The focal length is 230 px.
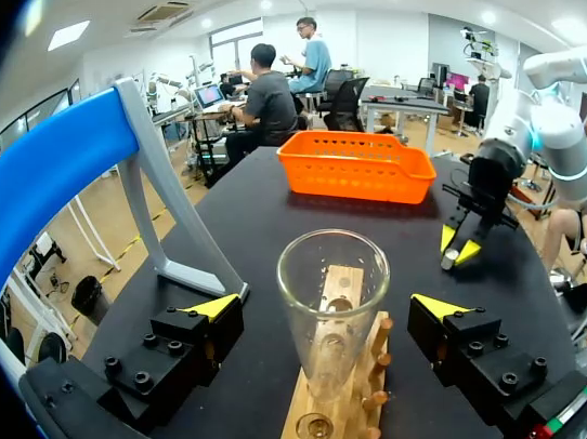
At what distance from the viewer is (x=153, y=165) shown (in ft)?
0.572

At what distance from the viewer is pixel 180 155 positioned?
10.723 feet

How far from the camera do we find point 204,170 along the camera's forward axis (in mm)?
2233

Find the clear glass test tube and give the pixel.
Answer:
(333, 267)

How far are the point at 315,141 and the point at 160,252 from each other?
0.403 meters

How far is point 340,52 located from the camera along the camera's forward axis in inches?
151.14

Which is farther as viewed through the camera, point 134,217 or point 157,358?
point 134,217

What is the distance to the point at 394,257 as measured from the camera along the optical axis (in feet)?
0.979

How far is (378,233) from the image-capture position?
0.343m

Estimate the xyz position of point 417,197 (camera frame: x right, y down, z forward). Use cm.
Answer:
(22.5, -4.0, 37.5)

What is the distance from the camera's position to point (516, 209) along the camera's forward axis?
1.410 meters

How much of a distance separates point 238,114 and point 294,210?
1.446 m

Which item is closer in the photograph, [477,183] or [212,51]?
[477,183]

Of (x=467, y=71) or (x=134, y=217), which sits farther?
(x=467, y=71)

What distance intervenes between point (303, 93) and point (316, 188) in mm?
2032

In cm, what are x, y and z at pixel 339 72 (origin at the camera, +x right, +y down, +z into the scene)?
(57.1, -202.1, 265.1)

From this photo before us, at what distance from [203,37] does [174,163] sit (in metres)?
4.476

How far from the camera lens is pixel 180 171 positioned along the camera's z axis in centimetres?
272.4
